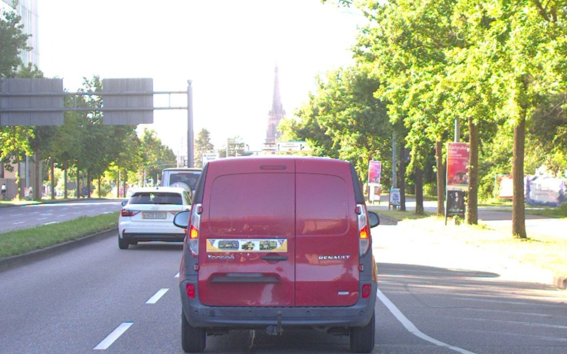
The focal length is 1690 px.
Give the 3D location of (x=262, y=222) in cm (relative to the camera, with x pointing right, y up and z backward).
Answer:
(-18, -38, -1429)

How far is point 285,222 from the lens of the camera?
14.3 m

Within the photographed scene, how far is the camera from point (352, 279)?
1427 cm

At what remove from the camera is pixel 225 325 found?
14.2 metres

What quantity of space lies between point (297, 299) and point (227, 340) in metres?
0.88

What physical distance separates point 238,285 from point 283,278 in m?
0.39

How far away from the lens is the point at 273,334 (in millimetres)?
14183

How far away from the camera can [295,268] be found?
1426 cm

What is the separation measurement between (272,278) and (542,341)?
13.2 ft

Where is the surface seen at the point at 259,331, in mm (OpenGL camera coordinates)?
(-197, -1286, -14172)

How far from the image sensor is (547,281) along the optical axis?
91.5 feet

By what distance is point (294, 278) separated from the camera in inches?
560

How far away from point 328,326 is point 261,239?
3.04ft

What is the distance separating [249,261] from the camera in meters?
14.2

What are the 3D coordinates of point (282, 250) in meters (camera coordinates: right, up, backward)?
(-0.01, -0.62, -14.26)

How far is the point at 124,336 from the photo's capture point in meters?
17.2

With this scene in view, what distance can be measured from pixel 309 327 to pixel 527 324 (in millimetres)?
5548

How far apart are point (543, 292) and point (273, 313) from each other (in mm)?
11922
